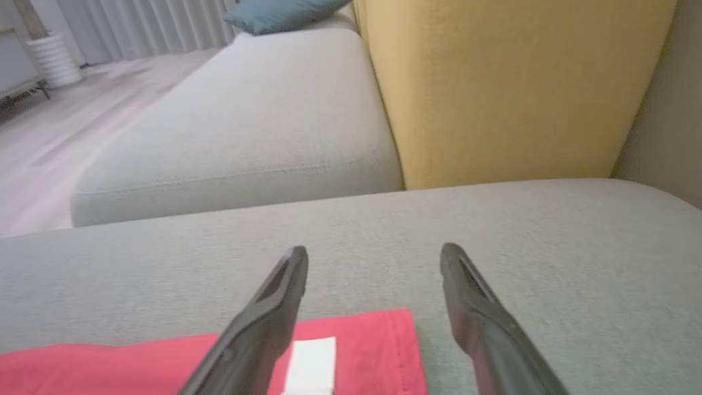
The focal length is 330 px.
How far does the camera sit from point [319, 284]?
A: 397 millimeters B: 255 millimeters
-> B: 255 millimeters
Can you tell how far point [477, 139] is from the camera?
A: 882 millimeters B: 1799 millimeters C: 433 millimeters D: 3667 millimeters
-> C: 433 millimeters
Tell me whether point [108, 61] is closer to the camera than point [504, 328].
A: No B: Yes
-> A: No
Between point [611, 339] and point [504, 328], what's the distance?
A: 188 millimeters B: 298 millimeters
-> A: 188 millimeters
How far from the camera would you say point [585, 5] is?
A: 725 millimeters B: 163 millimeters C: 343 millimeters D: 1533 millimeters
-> C: 343 millimeters
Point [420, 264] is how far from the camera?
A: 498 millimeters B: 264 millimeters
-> B: 264 millimeters
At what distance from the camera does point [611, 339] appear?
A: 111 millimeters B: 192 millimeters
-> B: 192 millimeters
